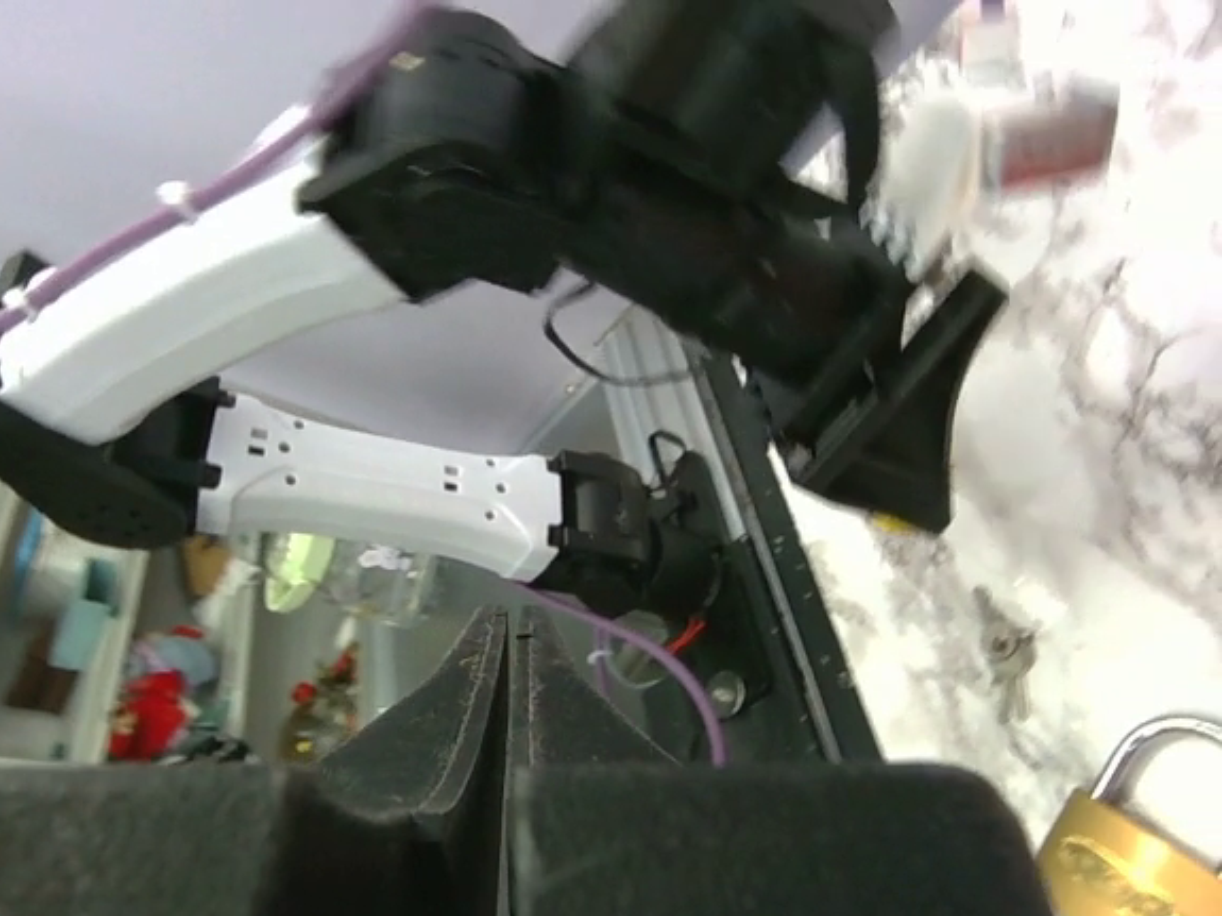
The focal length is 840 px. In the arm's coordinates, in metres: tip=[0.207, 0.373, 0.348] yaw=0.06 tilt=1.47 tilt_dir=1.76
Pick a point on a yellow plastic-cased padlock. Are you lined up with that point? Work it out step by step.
Yellow plastic-cased padlock: at (1133, 893)
Where the gripper would land if it went straight down: (1199, 828)
Gap right in the picture ~ -0.025 m
Gap up in the picture ~ -0.023 m
Picture right, in the arm's axes = (cos(yaw), sin(yaw)) = (cos(0.06), sin(0.06)) = (0.998, 0.060)
Picture up, in the arm's axes = (-sin(yaw), cos(yaw)) = (-0.060, 0.998)
Move = gap right * picture right + gap up * picture up = -0.025 * (0.998, 0.060) + (-0.023) * (-0.060, 0.998) = (-0.024, -0.024) m
New position = tip + move = (0.207, 0.373) + (-0.024, -0.024) = (0.183, 0.349) m
Length of the move = sqrt((-0.024)**2 + (-0.024)**2) = 0.034 m
Lined up (within 0.02 m)? 0.034 >= 0.02, so no
